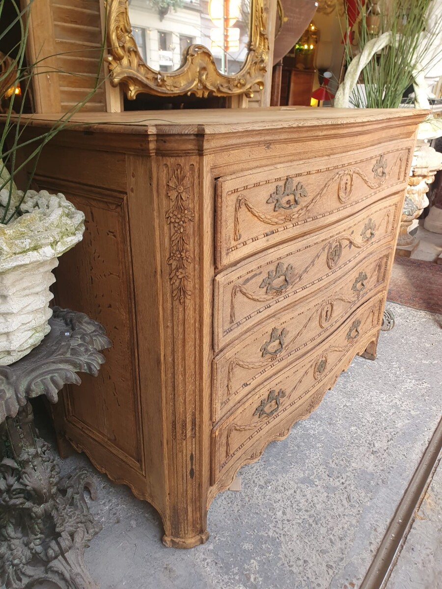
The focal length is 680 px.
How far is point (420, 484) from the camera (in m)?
2.234
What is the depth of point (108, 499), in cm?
210.6
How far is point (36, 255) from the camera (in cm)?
145.2
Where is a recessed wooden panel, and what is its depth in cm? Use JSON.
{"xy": [112, 308], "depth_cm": 182.3}
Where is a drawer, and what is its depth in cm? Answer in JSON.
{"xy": [301, 197], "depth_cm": 188.8}
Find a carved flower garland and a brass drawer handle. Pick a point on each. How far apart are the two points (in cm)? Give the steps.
Carved flower garland: pixel (179, 233), depth ≈ 157.3 cm
Brass drawer handle: pixel (287, 195), depth ≈ 181.8 cm
Difference across the image ≈ 30.0 cm
Depth difference = 181.8 - 157.3 = 24.5 cm
Total distance = √(difference across the image² + depth difference²) = √(30.0² + 24.5²) = 38.7 cm
